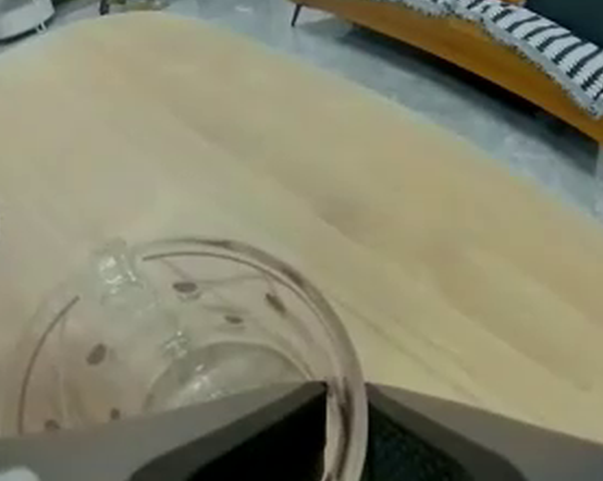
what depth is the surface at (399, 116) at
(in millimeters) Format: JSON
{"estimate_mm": 282}

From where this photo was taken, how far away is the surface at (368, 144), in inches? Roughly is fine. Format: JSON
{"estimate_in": 10}

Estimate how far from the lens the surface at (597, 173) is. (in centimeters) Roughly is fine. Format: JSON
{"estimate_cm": 97}

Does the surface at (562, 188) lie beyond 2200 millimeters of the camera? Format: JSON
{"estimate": false}

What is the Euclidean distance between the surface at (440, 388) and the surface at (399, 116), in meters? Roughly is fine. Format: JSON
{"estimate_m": 0.23}

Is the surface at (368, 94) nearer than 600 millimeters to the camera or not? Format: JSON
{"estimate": true}

